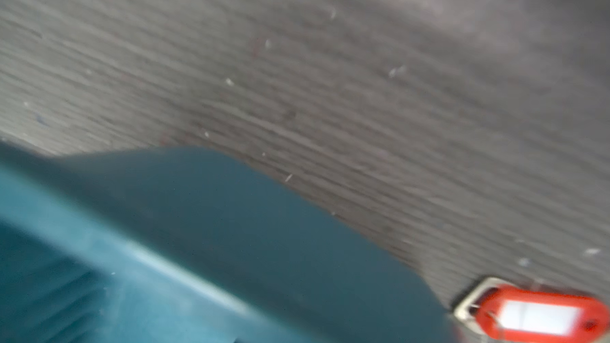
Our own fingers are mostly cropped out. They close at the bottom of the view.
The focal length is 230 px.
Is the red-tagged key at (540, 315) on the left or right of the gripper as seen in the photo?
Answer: Right.
